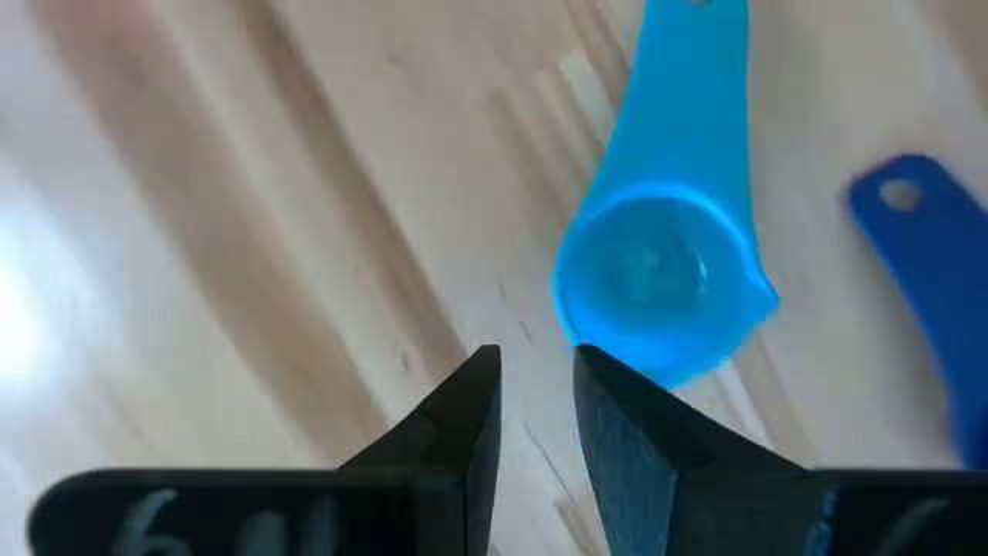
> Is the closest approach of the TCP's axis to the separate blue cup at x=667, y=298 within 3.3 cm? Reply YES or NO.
NO
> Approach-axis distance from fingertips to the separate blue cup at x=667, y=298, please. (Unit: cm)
6.3 cm ahead.
